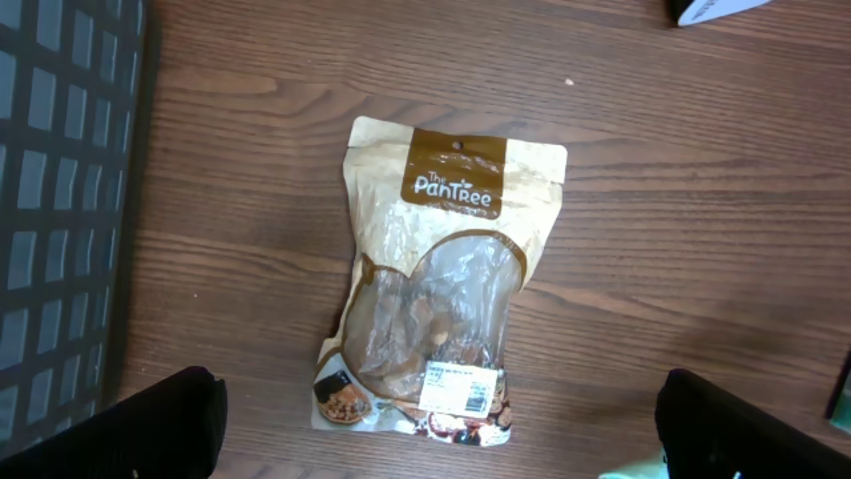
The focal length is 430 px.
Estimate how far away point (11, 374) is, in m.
0.194
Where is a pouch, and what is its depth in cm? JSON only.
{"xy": [432, 313], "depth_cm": 29.7}
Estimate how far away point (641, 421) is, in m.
0.342
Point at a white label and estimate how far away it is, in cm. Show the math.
Location: (460, 390)
Endpoints: (424, 384), (493, 395)
Size in pixels = √((493 − 424)² + (395 − 384)²) = 70 px
Actual size ≈ 4.9 cm
Distance = focal length × actual size / size in pixels = 430 × 4.9 / 70 = 30.1 cm
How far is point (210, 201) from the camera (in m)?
0.317
